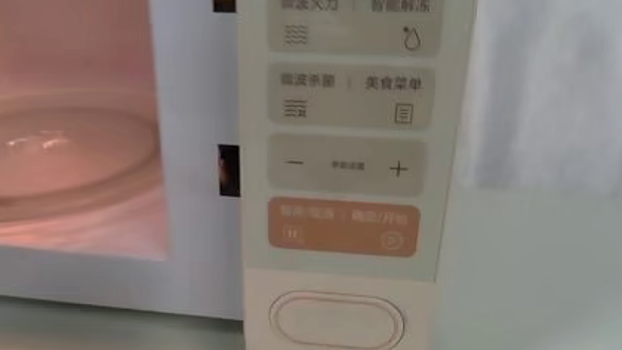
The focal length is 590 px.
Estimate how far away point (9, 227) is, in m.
0.308
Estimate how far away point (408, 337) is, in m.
0.249
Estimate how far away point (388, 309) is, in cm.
24.3
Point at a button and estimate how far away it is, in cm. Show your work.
Pixel: (336, 321)
Opposite edges: (271, 317), (404, 326)
Apparent size = sqrt((404 - 271)^2 + (326 - 317)^2) = 133 px
Actual size: about 5.7 cm
Distance from the camera = focal length * actual size / apparent size = 590 * 5.7 / 133 = 25.3 cm
